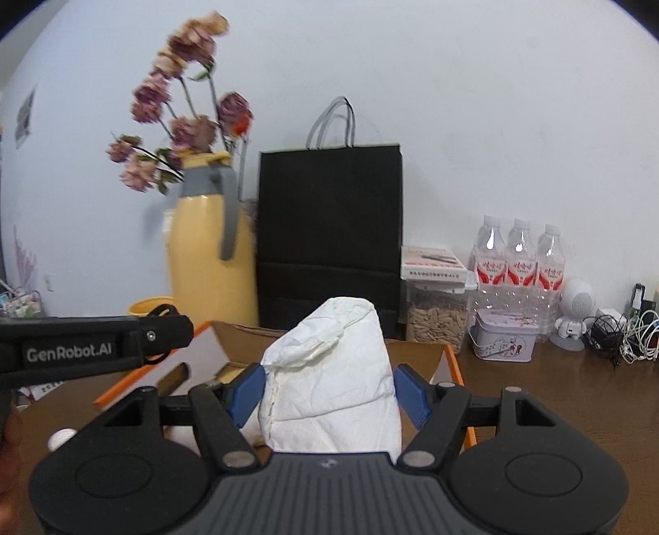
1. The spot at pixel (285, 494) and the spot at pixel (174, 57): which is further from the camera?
That's the spot at pixel (174, 57).
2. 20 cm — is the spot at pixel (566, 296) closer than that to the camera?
no
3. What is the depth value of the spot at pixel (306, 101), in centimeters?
Looks like 53.1 cm.
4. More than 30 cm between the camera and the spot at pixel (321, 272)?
yes
